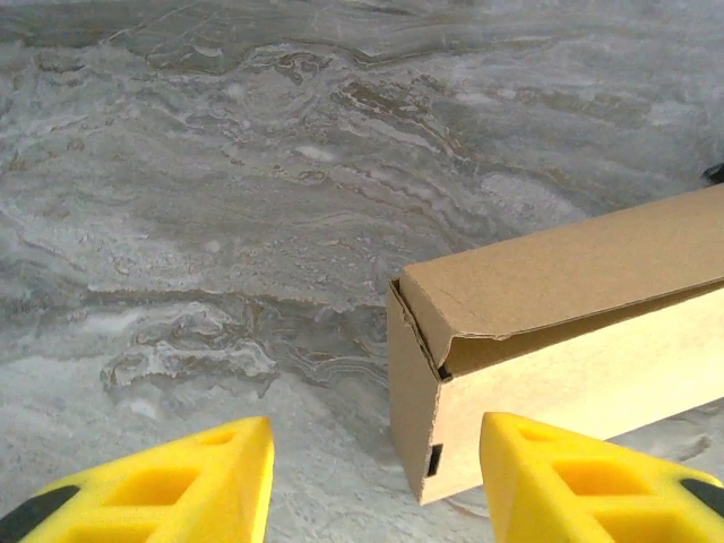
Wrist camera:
How far from the camera would you say pixel (682,43) is? Reply in plain English.
44.9 cm, roughly.

For pixel (696,433) and pixel (187,238), whose distance to the camera is larger? Reply in plain English.
Pixel (187,238) sits farther back.

What's the distance from my viewpoint to pixel (35,287)? Reply in plain English.
29.8 cm from the camera.

Find the distance between pixel (0,220) and the camera. Reply in plain English.
Close to 32.7 cm.

